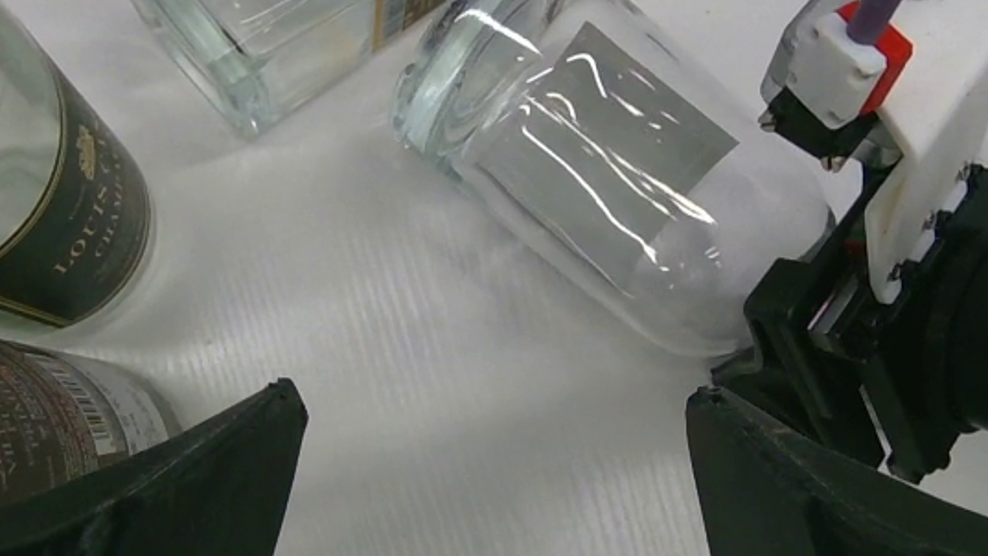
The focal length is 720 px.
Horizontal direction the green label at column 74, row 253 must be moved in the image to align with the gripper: right.
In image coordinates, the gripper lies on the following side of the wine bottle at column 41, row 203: right.
